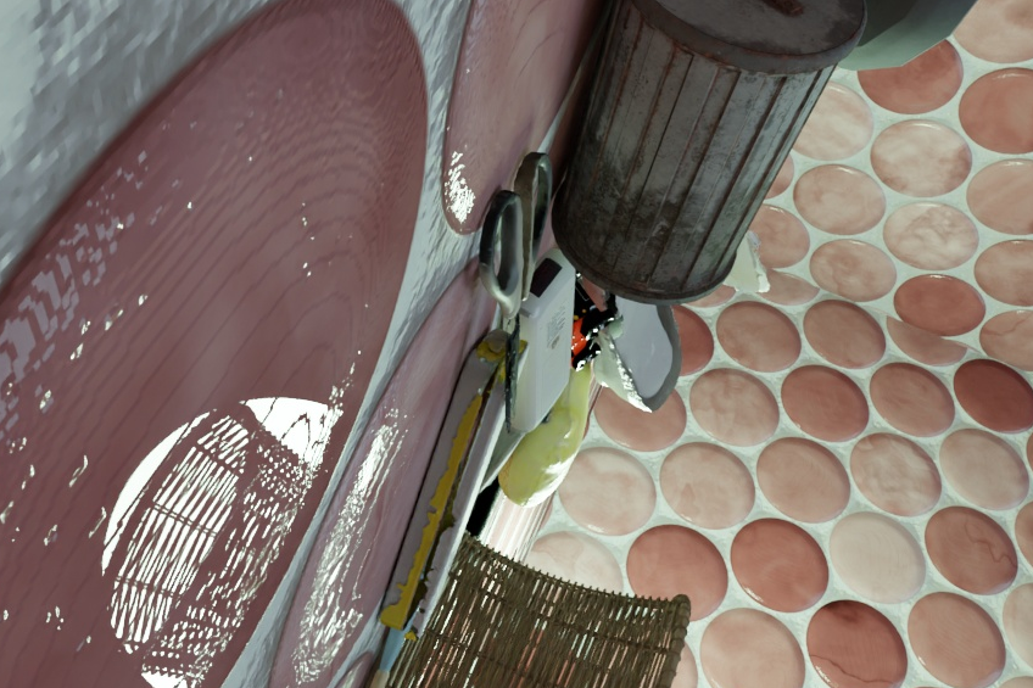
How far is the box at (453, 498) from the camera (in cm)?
68.9
